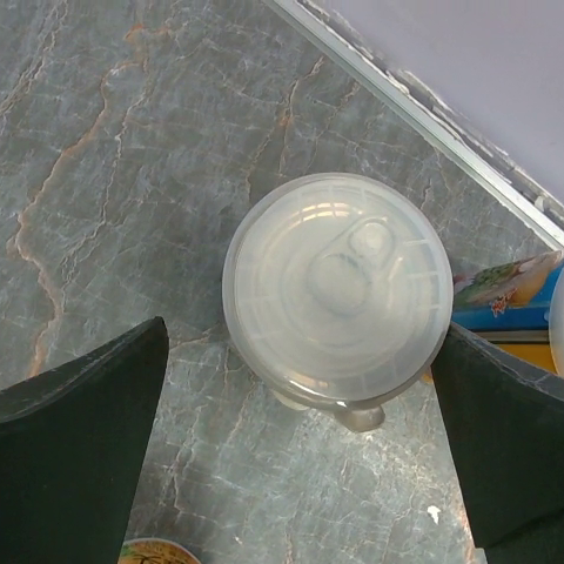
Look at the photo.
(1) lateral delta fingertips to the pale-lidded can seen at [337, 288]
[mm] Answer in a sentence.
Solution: For the fingers to line up with the pale-lidded can seen at [337, 288], the hand should shift 12 millimetres to the right.
